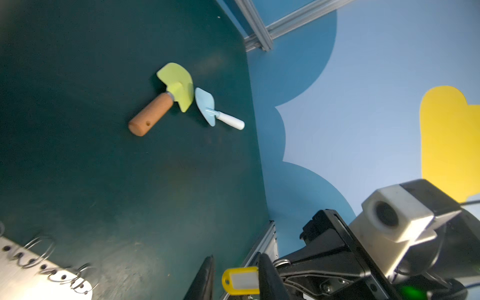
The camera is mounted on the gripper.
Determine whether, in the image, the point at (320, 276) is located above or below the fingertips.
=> Below
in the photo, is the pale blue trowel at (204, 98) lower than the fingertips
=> No
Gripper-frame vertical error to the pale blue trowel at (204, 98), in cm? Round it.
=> 5 up
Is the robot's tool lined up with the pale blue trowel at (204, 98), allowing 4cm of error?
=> No
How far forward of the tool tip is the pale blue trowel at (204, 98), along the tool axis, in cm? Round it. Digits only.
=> 32
